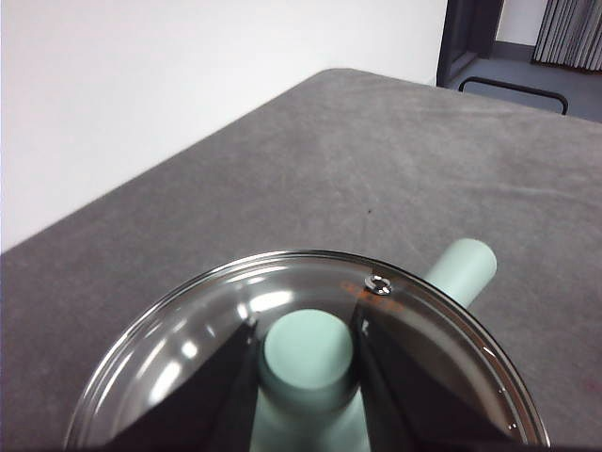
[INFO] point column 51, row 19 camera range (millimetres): 416
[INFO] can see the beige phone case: no
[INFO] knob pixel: column 309, row 349
